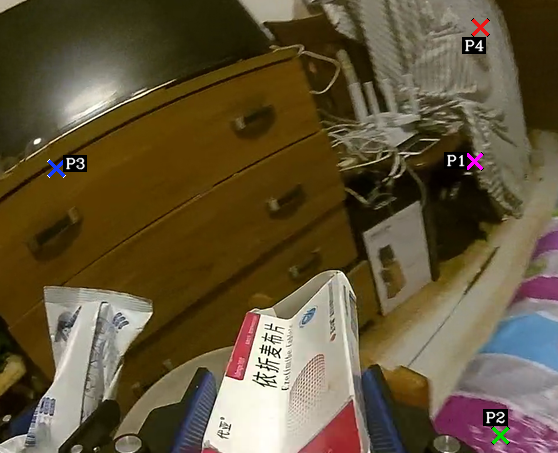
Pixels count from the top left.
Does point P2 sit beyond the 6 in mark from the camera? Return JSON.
{"value": true}

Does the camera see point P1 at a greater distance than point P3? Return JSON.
{"value": true}

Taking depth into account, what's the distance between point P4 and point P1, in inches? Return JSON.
{"value_in": 30.0}

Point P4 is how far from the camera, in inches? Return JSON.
{"value_in": 49.4}

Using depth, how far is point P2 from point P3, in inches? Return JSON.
{"value_in": 27.0}

